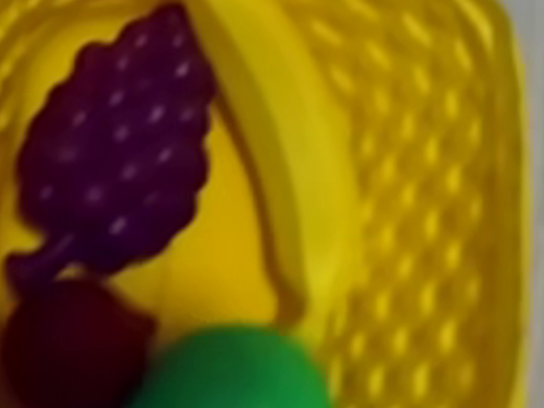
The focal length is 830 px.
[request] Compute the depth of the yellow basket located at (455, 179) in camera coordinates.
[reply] 28 centimeters
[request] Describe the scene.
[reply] A yellow basket with a woven-looking texture holds several pieces of what looks like toy fruit. A purple bunch of grapes lies beside a yellow banana, with a dark red round item and a green round item below them. The picture is a blurry close-up.
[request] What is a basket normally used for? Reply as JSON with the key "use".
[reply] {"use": "holding and carrying items"}
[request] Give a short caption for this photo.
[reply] Toy fruit in a basket
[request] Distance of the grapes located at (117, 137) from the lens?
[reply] 26 centimeters
